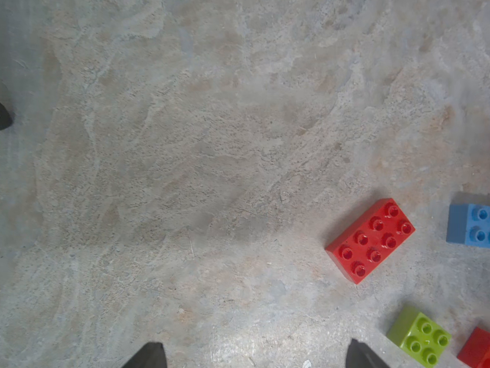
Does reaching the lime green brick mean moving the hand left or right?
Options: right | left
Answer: right
